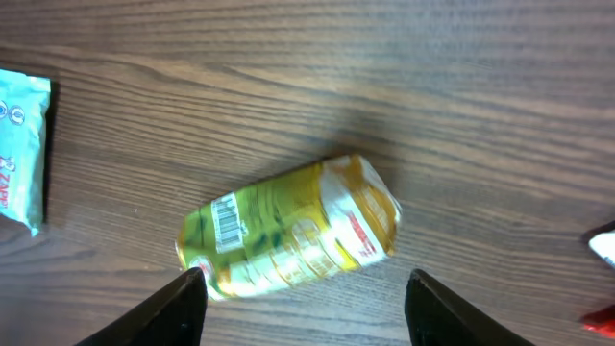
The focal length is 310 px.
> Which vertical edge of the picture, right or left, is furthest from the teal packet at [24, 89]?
Right
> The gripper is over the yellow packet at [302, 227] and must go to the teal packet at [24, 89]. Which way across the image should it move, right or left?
Left
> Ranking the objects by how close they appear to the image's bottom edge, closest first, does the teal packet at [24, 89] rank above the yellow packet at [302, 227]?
No
